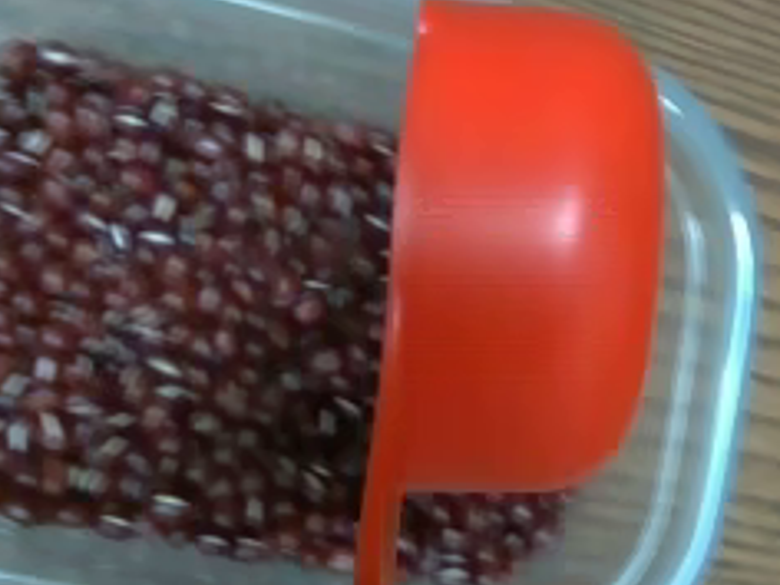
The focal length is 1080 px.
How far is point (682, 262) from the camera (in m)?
0.195
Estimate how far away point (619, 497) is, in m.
0.201
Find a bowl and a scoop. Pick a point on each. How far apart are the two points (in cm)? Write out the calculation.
Bowl: at (269, 8), depth ≈ 17.4 cm
Scoop: at (527, 193), depth ≈ 11.2 cm
Difference in the image plane ≈ 5.2 cm
Depth difference = 17.4 − 11.2 = 6.2 cm
Distance = √(difference in the image plane² + depth difference²) = √(5.2² + 6.2²) = 8.1 cm
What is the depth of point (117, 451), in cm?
20.1
